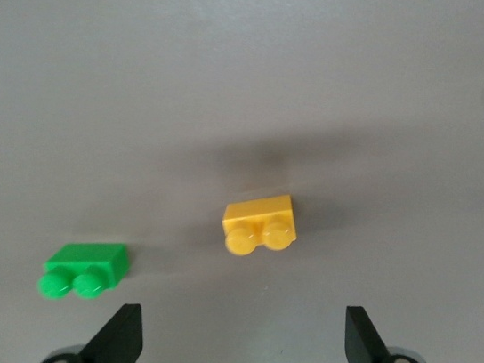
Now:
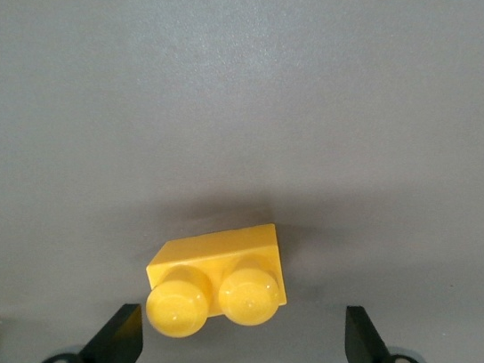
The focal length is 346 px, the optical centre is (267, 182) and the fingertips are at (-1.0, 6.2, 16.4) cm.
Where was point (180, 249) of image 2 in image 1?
[237, 210]
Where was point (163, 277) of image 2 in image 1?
[231, 226]
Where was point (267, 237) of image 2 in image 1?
[286, 204]
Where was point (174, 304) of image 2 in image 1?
[238, 241]
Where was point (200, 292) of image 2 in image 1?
[252, 233]
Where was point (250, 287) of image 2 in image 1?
[277, 232]
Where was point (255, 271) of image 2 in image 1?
[280, 224]
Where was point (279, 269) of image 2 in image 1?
[292, 222]
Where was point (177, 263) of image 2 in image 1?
[238, 219]
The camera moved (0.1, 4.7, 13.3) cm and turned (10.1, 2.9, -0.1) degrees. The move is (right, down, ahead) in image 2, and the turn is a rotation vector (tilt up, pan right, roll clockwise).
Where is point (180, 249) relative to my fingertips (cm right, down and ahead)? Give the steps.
Match in image 1: (237, 210)
Lens distortion: small
Without the rotation = (237, 210) rotated by (-10.1, -2.9, 0.1) degrees = (218, 273)
Disparity in x = 218 - 180 = 38 px
Pixels from centre = 218 - 267 = -49 px
Depth = (focal length * move right - pixels from centre * move ahead) / disparity = (346 * 0.1 - (-49) * 13.3) / 38 = (34.6 - (-651.7)) / 38 = 686.3 / 38 = 18.1 cm
Right of the camera = (x - centre x) * depth / focal length = (180 - 267) * 18.1 / 346 = -4.6 cm
Down from the camera = (y - centre y) * depth / focal length = (249 - 182) * 18.1 / 346 = 3.5 cm
Offset = (right, down, depth) - fingertips = (-4.6, 3.5, 18.1) - (-1.0, 6.2, 16.4) = (-3.6, -2.7, 1.7) cm
Would the fingertips close on that exact spot? no
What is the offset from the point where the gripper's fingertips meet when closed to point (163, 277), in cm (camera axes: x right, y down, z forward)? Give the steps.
Match in image 1: (231, 226)
Lens distortion: small
Without the rotation = (231, 226) rotated by (-10.1, -2.9, 0.1) degrees = (211, 291)
Disparity in x = 211 - 163 = 48 px
Pixels from centre = 211 - 267 = -56 px
Depth = (focal length * move right - pixels from centre * move ahead) / disparity = (346 * 0.1 - (-56) * 13.3) / 48 = (34.6 - (-744.8)) / 48 = 779.4 / 48 = 16.2 cm
Right of the camera = (x - centre x) * depth / focal length = (163 - 267) * 16.2 / 346 = -4.9 cm
Down from the camera = (y - centre y) * depth / focal length = (277 - 182) * 16.2 / 346 = 4.4 cm
Offset = (right, down, depth) - fingertips = (-4.9, 4.4, 16.2) - (-1.0, 6.2, 16.4) = (-3.9, -1.8, -0.2) cm
Would the fingertips close on that exact spot? no
